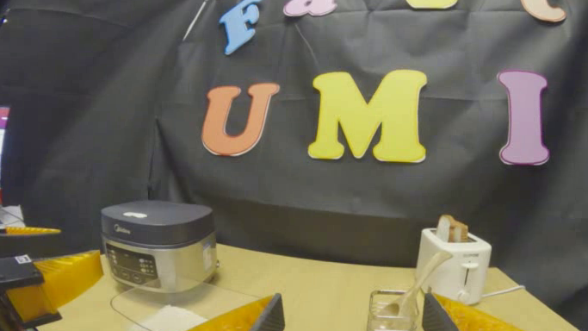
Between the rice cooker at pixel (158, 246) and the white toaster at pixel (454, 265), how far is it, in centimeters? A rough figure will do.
Just about 56 cm.
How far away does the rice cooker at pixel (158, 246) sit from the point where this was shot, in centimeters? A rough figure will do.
Roughly 45 cm.
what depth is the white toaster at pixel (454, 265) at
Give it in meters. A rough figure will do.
0.45 m from the camera.
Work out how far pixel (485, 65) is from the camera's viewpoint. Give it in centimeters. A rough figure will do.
66 cm, roughly.
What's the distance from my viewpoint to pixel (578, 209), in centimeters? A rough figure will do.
Roughly 47 cm.
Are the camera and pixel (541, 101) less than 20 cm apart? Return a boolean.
False
